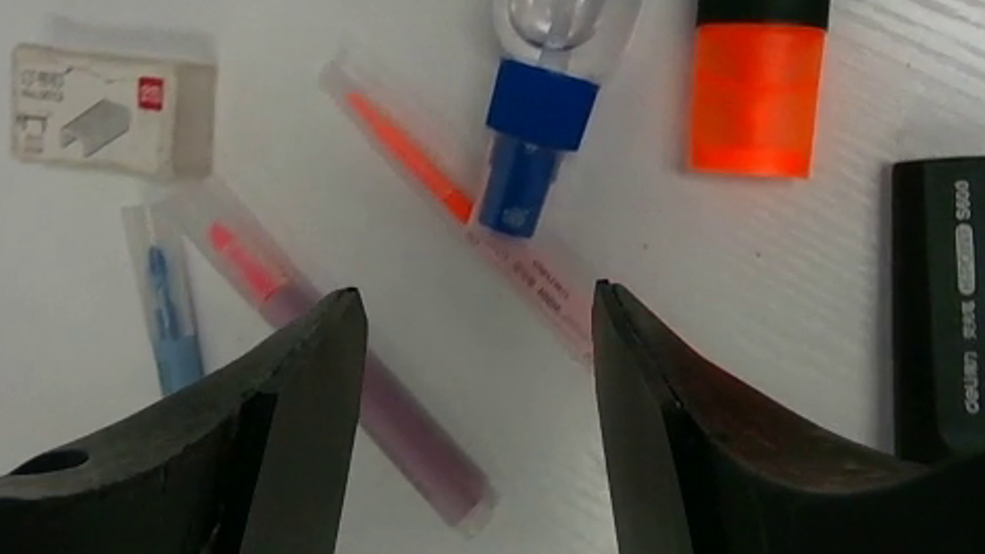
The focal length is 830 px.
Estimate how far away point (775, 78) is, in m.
0.172
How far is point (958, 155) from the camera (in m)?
0.177
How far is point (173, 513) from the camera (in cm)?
6.6
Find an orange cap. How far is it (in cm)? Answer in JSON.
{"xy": [754, 69], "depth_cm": 17.3}
